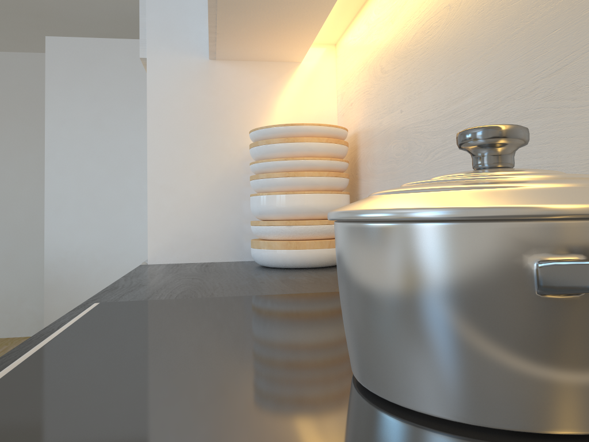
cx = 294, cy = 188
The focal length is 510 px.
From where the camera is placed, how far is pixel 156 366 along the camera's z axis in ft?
1.44

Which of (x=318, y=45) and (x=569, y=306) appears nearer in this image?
(x=569, y=306)

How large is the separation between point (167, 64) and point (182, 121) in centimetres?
17

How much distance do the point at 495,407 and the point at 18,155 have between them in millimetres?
5336

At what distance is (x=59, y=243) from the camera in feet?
11.8

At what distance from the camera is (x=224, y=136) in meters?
1.51

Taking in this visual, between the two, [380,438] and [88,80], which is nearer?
[380,438]

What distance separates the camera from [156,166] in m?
1.48

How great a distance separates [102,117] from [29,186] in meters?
1.70

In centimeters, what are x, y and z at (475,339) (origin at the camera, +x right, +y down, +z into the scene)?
(10, 9, 29)

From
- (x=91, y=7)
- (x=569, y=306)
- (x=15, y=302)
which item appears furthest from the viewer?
(x=15, y=302)

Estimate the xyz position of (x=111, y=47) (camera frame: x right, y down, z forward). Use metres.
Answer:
(-1.34, -1.03, 3.71)

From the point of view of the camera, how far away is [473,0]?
29.6 inches

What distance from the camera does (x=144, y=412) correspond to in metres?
0.33

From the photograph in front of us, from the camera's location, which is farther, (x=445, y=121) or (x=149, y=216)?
(x=149, y=216)

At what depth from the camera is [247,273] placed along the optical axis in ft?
3.85

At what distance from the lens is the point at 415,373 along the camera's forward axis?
31 centimetres

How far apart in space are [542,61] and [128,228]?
343 centimetres

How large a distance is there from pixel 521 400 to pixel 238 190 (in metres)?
1.27

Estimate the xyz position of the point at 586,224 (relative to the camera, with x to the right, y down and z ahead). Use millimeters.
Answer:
(157, 19, 274)

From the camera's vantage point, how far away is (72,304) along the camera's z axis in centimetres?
358

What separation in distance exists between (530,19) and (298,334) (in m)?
0.47

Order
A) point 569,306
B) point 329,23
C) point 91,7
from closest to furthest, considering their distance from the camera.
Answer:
point 569,306 → point 329,23 → point 91,7
